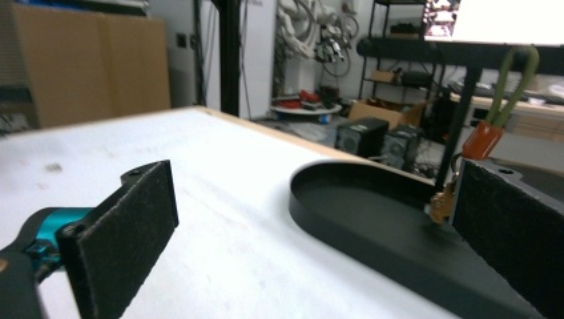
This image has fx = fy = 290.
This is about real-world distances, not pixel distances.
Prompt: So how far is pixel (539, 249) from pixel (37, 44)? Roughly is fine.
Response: Somewhere around 1.97 m.

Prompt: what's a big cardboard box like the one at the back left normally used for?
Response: it's normally used for packing, storing or shipping things.

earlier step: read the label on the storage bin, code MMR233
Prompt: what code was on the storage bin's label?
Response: the code on the storage bin's label was MMR233.

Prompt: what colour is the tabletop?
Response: the tabletop is white.

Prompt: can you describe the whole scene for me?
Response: a gripper's dark fingers reach in from both sides over a white table, with a dark, shallow round-edged container on the right and an orange and green item by its far edge. behind the table there's a cluttered workspace with a large cardboard box, shelves and various bits of equipment.

